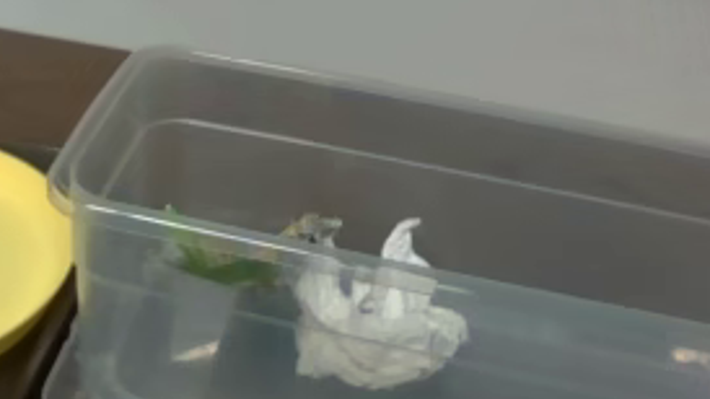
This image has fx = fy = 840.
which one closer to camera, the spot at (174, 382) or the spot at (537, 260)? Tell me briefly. The spot at (174, 382).
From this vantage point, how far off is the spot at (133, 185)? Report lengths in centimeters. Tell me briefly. It's 33.2 cm away.
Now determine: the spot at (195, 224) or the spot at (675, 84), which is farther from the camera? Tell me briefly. The spot at (675, 84) is the more distant one.
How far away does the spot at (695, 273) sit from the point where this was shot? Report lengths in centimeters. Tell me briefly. Around 39.5 cm.
